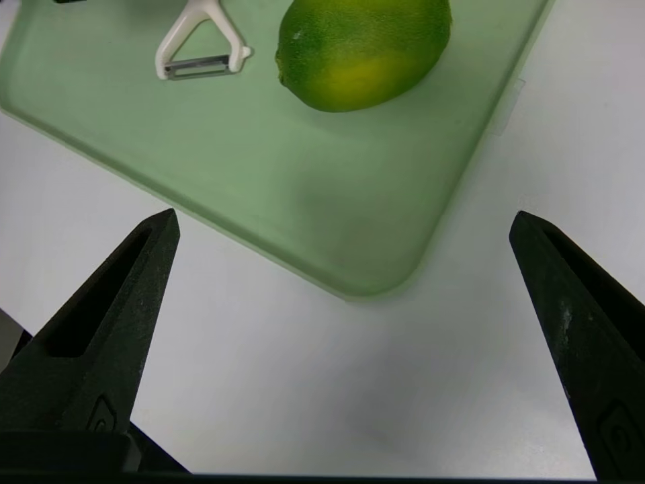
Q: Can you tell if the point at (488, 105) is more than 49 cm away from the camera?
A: No
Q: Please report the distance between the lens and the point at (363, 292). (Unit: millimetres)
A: 239 mm
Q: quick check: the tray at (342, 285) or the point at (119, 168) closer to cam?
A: The tray at (342, 285)
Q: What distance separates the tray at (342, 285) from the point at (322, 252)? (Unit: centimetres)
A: 2.2 cm
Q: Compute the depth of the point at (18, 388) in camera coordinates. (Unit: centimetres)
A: 6.4 cm
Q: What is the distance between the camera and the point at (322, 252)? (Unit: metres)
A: 0.249 m
